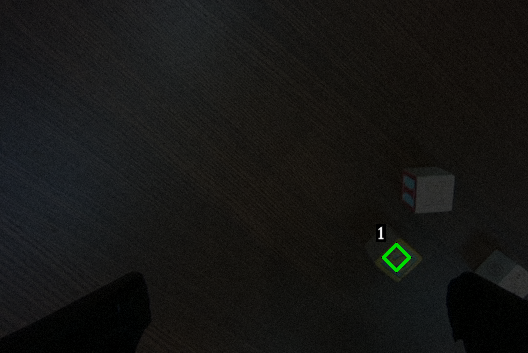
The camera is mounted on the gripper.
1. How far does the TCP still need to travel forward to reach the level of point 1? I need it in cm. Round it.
Roughly 13 centimeters.
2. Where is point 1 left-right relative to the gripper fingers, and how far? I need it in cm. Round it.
Right by 7 centimeters.
